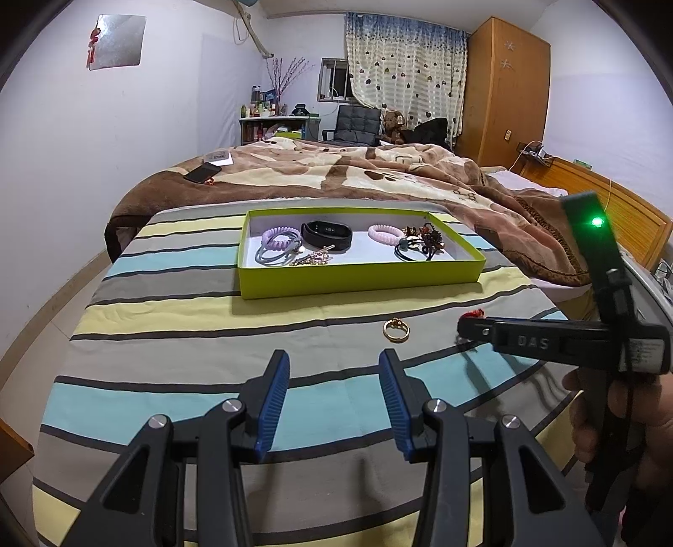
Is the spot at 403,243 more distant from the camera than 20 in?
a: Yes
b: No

b

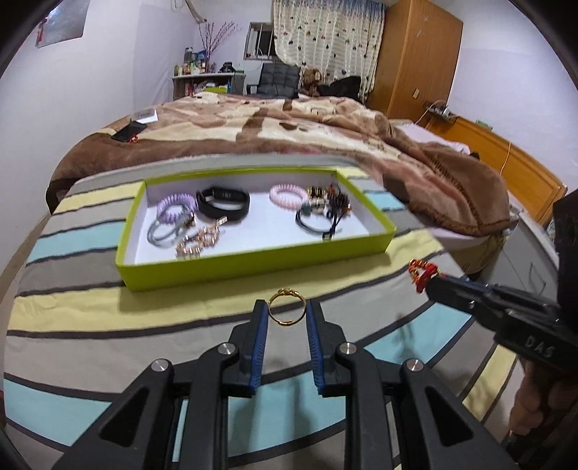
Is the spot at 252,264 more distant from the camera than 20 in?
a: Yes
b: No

b

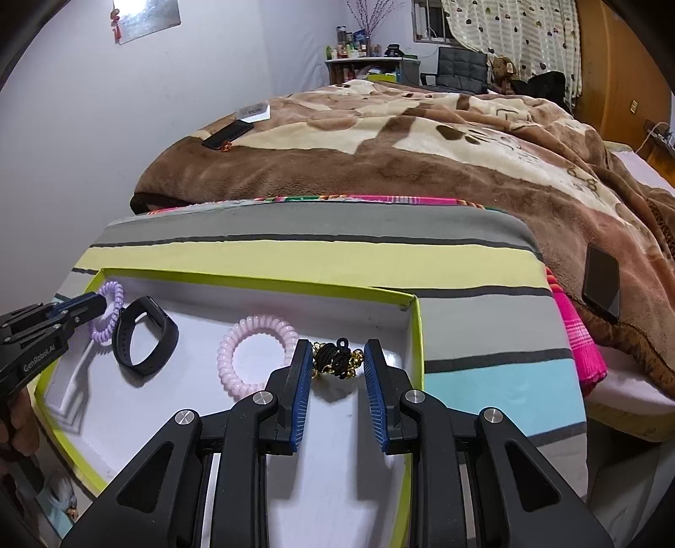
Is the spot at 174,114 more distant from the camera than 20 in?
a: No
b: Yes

b

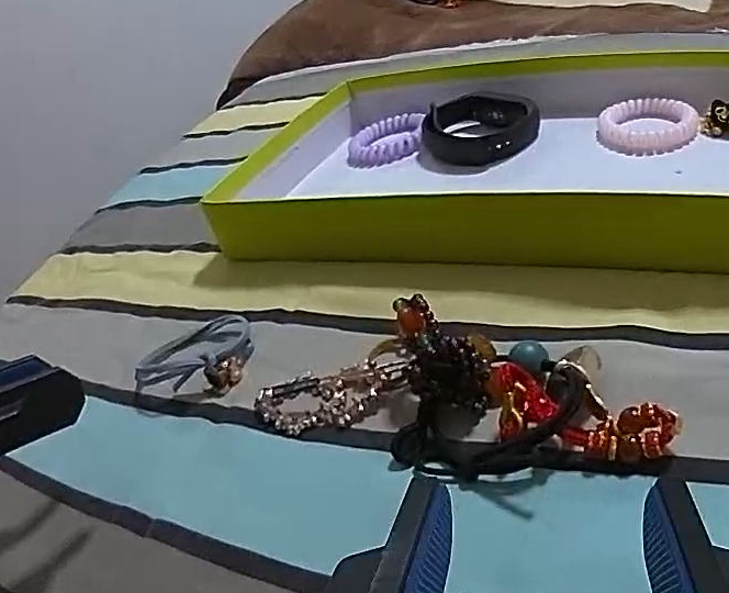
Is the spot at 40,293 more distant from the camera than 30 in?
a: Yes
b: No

b

